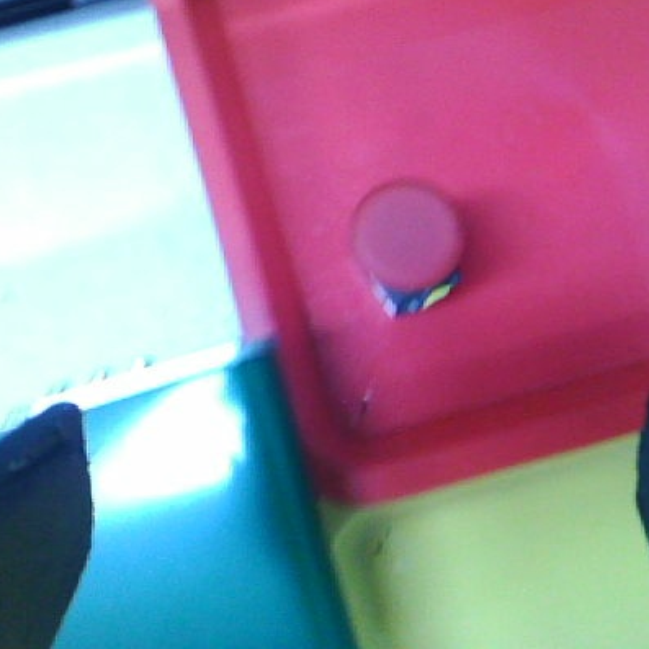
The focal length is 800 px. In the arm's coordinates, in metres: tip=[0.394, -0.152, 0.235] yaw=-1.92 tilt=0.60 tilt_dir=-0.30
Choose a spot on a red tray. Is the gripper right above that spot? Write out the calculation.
Red tray: at (630, 61)
Where the gripper would land: (395, 446)
Offset right in the image ~ 0.105 m
Offset up in the image ~ 0.161 m
Image right, in the arm's axes = (cos(yaw), sin(yaw)) = (cos(-1.92), sin(-1.92)) = (-0.342, -0.940)
Image up, in the arm's axes = (-sin(yaw), cos(yaw)) = (0.940, -0.342)
Move = offset right * image right + offset up * image up = 0.105 * (-0.342, -0.940) + 0.161 * (0.940, -0.342) = (0.115, -0.154) m
New position = tip + move = (0.394, -0.152) + (0.115, -0.154) = (0.509, -0.306) m
Distance to move = sqrt(0.115**2 + (-0.154)**2) = 0.192 m
Lined up (within 0.02 m)? 0.192 >= 0.02, so no
